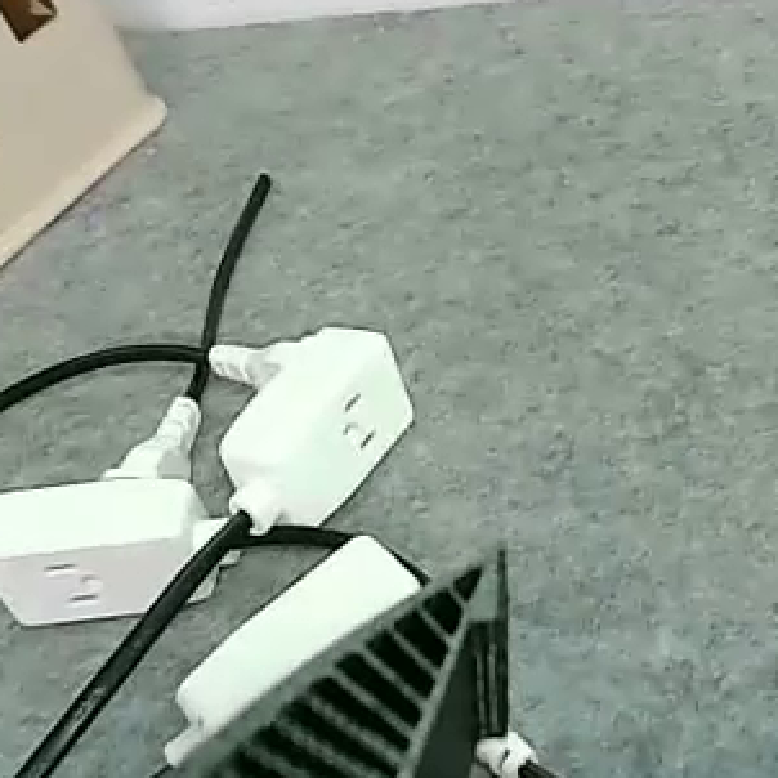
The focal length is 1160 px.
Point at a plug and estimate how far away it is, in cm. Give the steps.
Position in the image: (315, 431)
Endpoints: (249, 514), (387, 341)
Apparent size = √((387 − 249)² + (514 − 341)²) = 221 px
Actual size ≈ 5.4 cm
Distance = focal length × actual size / apparent size = 1160 × 5.4 / 221 = 28.3 cm
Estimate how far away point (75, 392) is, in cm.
34.4
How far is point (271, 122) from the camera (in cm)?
44.0
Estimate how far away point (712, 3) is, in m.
0.426
